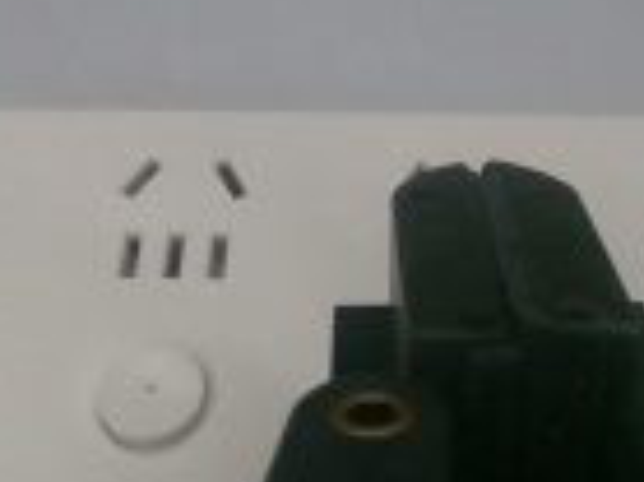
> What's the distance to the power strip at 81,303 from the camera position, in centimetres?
Roughly 14.3 cm.
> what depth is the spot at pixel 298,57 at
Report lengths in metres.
The depth is 0.212 m.
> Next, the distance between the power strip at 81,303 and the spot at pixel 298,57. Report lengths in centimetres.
That's roughly 8.8 cm.
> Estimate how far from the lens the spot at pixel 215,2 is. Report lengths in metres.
Estimated at 0.222 m.
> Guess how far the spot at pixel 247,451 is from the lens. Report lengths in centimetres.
Looks like 13.0 cm.
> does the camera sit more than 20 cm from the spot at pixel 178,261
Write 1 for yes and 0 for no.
0
